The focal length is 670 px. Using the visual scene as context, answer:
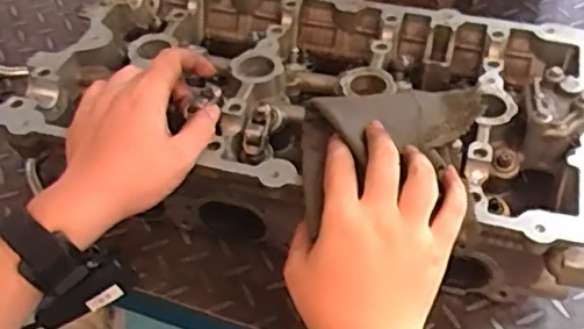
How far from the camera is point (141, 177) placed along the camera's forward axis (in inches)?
16.90

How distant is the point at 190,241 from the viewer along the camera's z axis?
1.892ft

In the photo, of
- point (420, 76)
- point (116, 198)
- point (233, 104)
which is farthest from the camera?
point (420, 76)

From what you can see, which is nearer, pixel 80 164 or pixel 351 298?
pixel 351 298

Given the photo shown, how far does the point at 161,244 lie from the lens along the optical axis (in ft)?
1.878

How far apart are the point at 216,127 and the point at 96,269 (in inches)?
5.07

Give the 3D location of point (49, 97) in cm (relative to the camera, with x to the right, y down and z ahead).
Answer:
(-18.6, -5.2, 51.7)

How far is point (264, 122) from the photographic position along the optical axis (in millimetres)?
507

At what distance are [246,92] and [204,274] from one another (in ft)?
0.512

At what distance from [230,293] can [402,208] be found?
0.195 metres

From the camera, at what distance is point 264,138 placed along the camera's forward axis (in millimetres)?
509

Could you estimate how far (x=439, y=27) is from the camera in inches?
22.24

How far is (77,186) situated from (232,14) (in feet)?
0.865

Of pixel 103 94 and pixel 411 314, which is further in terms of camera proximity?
pixel 103 94

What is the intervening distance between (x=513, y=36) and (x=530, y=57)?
0.89 inches

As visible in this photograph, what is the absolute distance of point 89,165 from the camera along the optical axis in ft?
1.408

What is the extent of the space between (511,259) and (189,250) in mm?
262

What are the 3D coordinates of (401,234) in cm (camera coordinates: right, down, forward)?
(6.6, 4.2, 40.1)

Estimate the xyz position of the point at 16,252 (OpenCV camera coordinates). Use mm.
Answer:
(-167, 53, 408)

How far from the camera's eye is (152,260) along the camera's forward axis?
22.16 inches

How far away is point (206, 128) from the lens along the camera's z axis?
1.526 feet

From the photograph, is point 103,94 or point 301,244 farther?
point 103,94

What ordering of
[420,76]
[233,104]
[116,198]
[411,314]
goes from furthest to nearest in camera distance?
[420,76]
[233,104]
[116,198]
[411,314]
